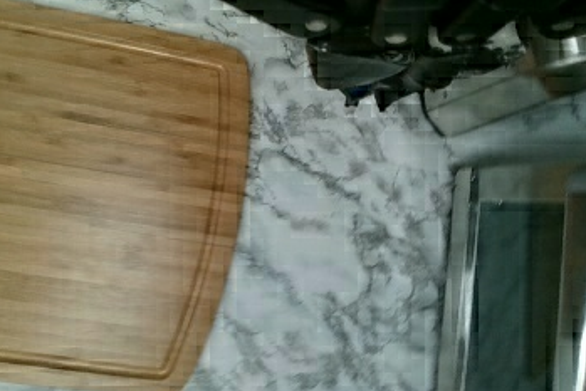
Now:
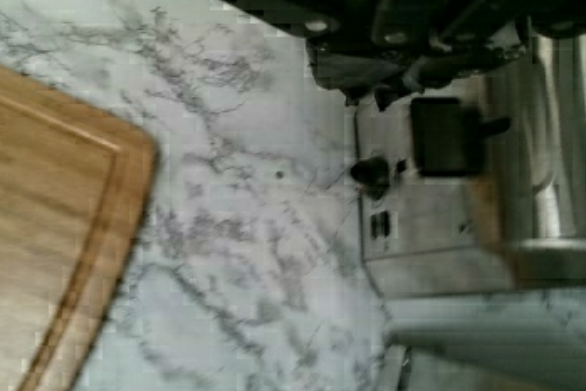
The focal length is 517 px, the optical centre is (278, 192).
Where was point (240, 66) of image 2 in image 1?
out of view
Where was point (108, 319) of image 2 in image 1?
[245, 195]
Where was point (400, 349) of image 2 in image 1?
[467, 170]
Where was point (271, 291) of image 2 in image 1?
[356, 152]
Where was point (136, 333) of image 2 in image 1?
[266, 201]
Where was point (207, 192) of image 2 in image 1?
[291, 85]
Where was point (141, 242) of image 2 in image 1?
[253, 135]
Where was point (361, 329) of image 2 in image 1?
[431, 166]
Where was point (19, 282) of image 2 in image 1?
[179, 180]
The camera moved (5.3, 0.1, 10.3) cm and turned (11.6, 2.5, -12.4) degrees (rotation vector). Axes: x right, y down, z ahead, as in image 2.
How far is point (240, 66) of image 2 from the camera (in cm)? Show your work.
Same point in image 1: out of view, so can't triangulate
Depth by eye ~ 39.6 cm
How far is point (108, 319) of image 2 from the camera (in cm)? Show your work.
Same point in image 1: (245, 195)
Lens distortion: small
Corrected for the turn = (245, 195) rotated by (-11.6, -2.5, 12.4) degrees = (210, 291)
Parallax in x = 210 - 108 = 102 px
Pixels from centre = 210 - 278 = -68 px
Depth = (focal length * move right - pixels from centre * move ahead) / parallax = (517 * 5.3 - (-68) * 10.3) / 102 = (2740.1 - (-700.4)) / 102 = 3440.5 / 102 = 33.7 cm
